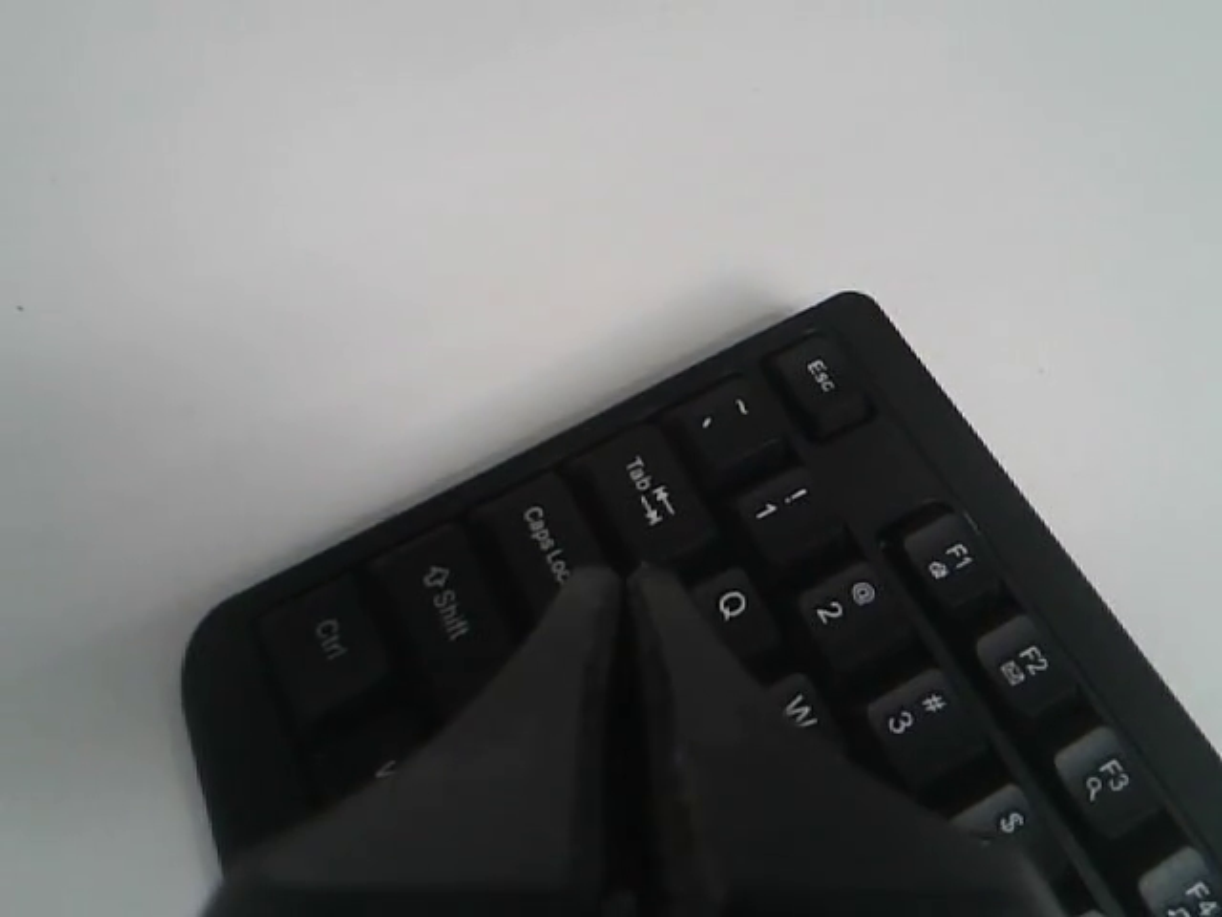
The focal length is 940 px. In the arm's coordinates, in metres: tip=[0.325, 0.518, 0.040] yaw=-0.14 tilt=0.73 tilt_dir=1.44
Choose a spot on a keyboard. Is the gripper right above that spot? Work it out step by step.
Keyboard: at (842, 530)
Going straight down, the gripper lands at: (615, 714)
Gap right in the image ≈ 0.037 m
Gap up in the image ≈ 0.028 m
Image right, in the arm's axes = (cos(yaw), sin(yaw)) = (cos(-0.14), sin(-0.14)) = (0.990, -0.140)
Image up, in the arm's axes = (-sin(yaw), cos(yaw)) = (0.140, 0.990)
Move = gap right × image right + gap up × image up = 0.037 × (0.990, -0.140) + 0.028 × (0.140, 0.990) = (0.041, 0.023) m
Target = tip + move = (0.325, 0.518) + (0.041, 0.023) = (0.366, 0.541) m
Distance to move = √(0.041² + 0.023²) = 0.047 m
Lined up (within 0.02 m)? 0.047 ≥ 0.02, so no
